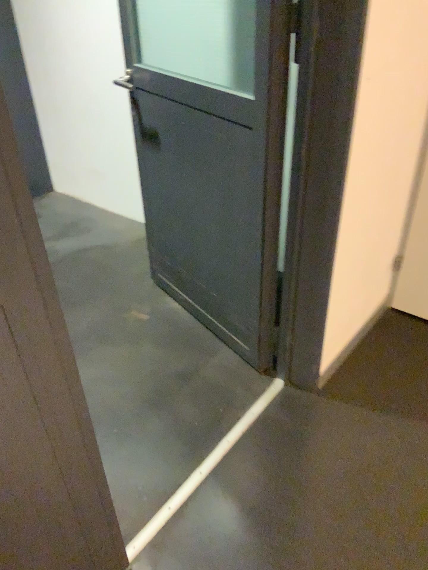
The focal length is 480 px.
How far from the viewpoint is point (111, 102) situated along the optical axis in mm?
2742

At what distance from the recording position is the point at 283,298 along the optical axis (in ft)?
5.53

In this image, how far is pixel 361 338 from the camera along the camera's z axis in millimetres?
2062

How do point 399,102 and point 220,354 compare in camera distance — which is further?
point 220,354

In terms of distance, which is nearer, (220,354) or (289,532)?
(289,532)

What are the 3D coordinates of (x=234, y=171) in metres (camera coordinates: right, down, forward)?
(0.07, -0.35, 1.57)

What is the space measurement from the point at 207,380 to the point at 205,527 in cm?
59

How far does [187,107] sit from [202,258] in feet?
1.95

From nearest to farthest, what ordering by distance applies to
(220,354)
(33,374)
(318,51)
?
(33,374), (318,51), (220,354)

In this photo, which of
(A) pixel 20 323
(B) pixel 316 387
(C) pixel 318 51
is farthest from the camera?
(B) pixel 316 387

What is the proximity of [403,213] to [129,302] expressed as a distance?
51.5 inches

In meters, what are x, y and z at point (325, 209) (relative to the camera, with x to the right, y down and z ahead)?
(0.33, -0.20, 1.40)

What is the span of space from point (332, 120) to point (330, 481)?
109cm

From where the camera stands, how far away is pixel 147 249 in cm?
240

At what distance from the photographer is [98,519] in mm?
1136

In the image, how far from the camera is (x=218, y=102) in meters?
1.51

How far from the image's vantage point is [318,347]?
1.72 metres

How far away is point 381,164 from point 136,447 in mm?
1255

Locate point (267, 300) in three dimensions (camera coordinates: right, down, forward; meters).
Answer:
(0.19, 0.08, 1.70)

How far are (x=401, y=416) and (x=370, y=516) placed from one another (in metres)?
0.43

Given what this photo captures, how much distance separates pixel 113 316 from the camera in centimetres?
226

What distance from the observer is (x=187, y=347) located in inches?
80.9

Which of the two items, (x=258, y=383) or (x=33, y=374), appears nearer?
(x=33, y=374)
